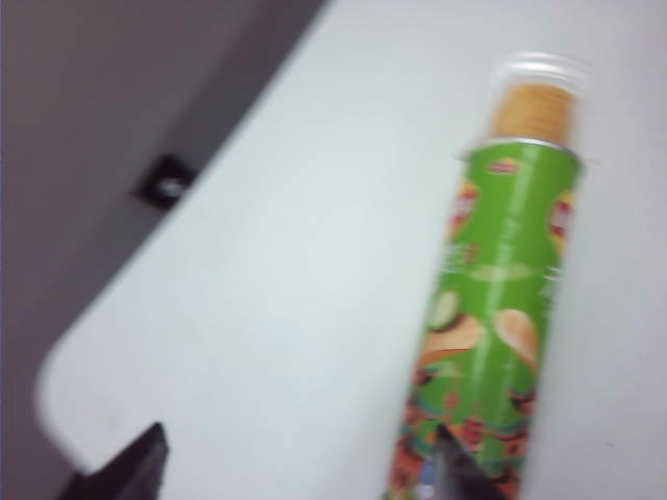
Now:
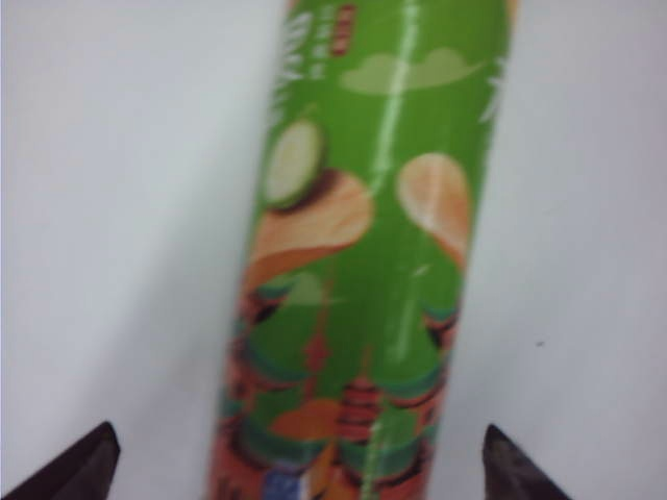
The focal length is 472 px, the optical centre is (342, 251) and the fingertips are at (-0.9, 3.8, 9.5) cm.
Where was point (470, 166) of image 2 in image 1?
[536, 317]
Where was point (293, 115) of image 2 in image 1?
[444, 287]
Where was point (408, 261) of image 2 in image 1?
[501, 361]
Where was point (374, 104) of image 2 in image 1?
[484, 285]
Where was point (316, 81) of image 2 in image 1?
[457, 274]
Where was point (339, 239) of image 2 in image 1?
[465, 345]
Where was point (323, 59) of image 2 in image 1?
[462, 265]
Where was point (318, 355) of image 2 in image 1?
[452, 403]
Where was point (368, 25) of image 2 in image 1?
[484, 252]
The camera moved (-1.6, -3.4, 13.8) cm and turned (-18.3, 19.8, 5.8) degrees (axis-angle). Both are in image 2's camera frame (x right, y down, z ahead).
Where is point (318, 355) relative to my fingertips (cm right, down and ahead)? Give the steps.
Same point in image 1: (452, 403)
Lens distortion: small
With the camera's turn undone = (452, 403) rotated by (18.3, -19.8, -5.8) degrees = (291, 242)
Shift in y = 242 − 355 = -113 px
Pixels from centre = 242 − 251 = -9 px
Depth = (focal length × move down − pixels from centre × move ahead) / shift = (472 × (-3.4) − (-9) × 13.8) / (-113) = (-1604.8 − (-124.2)) / (-113) = -1480.6 / (-113) = 13.1 cm
Right of the camera = (x − centre x) × depth / focal length = (318 − 342) × 13.1 / 472 = -0.7 cm
Down from the camera = (y − centre y) × depth / focal length = (355 − 251) × 13.1 / 472 = 2.9 cm
From the fingertips = (right, down, depth) − fingertips = (-0.7, 2.9, 13.1) − (-0.9, 3.8, 9.5) = (0.2, -0.9, 3.6) cm
Would the fingertips close on that exact spot? no
